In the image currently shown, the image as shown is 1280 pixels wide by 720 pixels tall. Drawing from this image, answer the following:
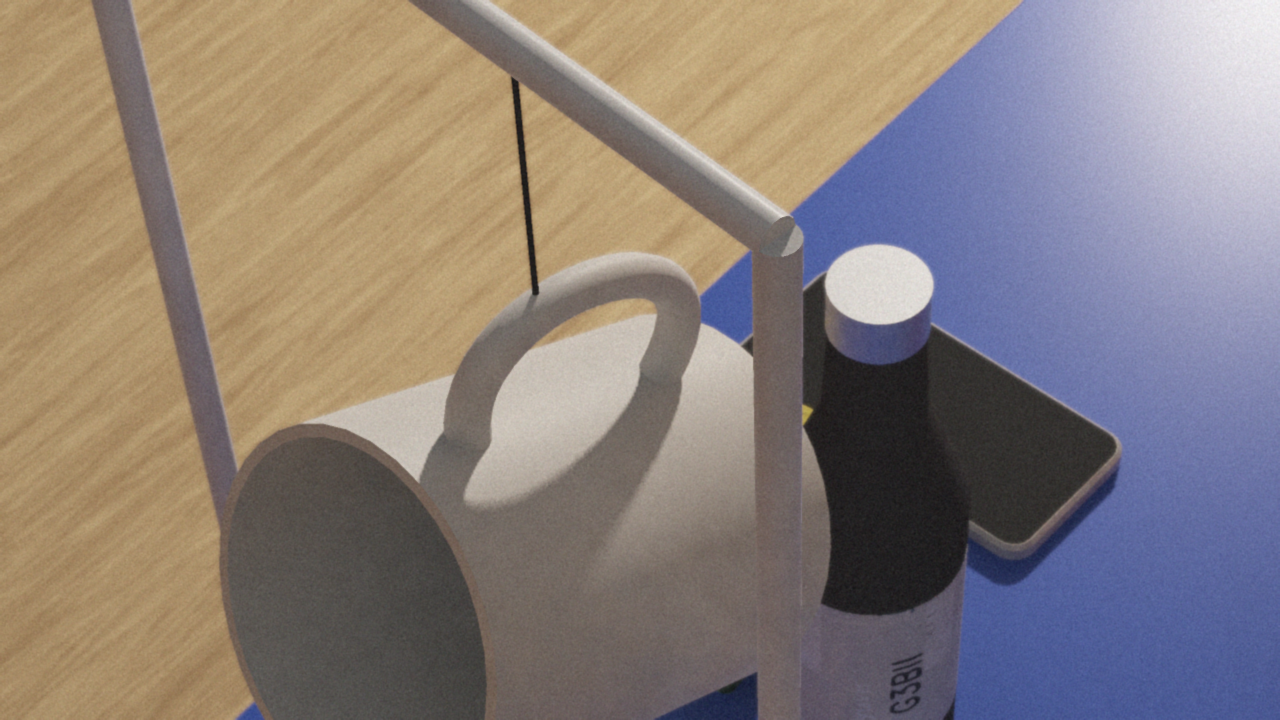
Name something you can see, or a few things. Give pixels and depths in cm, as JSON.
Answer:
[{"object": "mug", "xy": [536, 520], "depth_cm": 59.5}]

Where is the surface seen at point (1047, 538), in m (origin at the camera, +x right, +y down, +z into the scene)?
(0.146, 0.064, 1.034)

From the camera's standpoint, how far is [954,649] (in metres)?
0.918

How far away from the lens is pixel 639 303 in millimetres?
2295

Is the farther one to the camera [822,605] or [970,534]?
[970,534]

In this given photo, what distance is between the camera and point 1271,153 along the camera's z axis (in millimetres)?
1158

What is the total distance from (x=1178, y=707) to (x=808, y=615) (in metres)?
0.362

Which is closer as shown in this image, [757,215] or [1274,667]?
[757,215]

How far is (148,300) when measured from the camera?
231.7cm

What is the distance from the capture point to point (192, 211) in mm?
2381

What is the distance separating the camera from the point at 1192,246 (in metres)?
1.127

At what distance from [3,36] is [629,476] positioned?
2017mm

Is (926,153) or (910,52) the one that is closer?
(926,153)

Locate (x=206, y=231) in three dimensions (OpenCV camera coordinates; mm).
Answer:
(-355, -105, 2365)

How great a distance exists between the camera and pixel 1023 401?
1068mm

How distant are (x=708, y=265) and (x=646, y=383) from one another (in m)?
1.684

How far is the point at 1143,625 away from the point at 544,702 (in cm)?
45.8

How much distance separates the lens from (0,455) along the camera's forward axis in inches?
87.29
